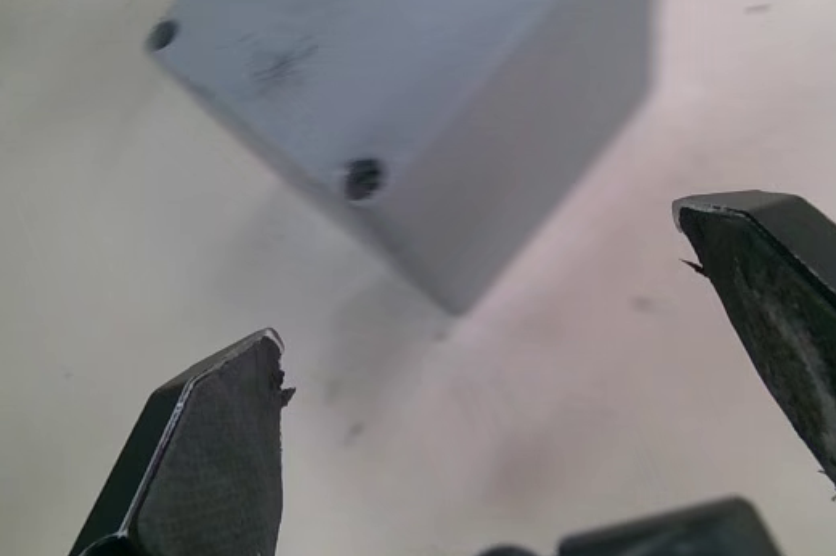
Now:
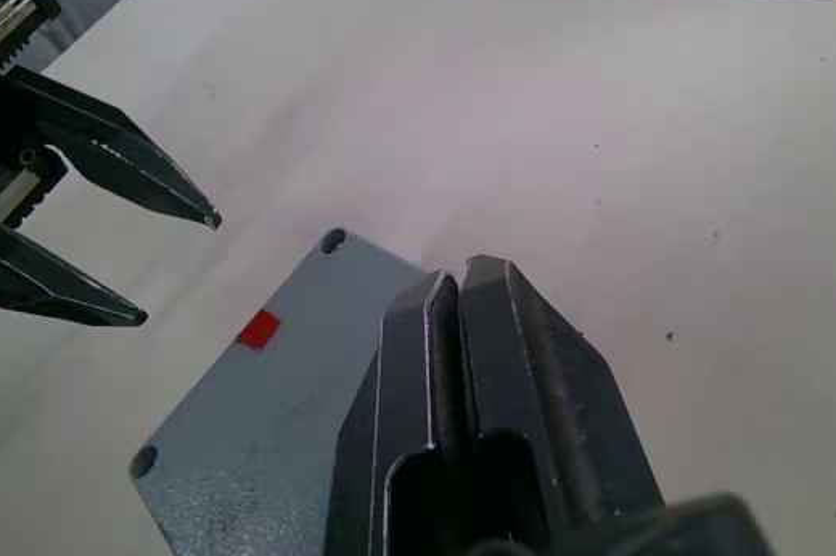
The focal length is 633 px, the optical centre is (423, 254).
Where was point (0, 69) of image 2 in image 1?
out of view
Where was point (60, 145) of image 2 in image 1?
out of view
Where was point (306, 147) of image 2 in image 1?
out of view
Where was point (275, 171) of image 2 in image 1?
out of view
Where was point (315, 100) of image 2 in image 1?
out of view
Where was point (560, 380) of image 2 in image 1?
on the gripper
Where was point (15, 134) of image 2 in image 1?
out of view
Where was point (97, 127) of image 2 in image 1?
out of view
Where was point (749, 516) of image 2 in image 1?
on the gripper
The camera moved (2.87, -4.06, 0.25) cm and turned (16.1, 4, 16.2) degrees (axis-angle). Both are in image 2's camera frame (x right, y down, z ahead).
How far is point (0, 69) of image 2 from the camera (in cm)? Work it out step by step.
Match in image 1: out of view, so can't triangulate
Depth ≈ 18.4 cm
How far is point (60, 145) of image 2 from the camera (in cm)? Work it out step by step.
Match in image 1: out of view, so can't triangulate
Depth ≈ 18.5 cm
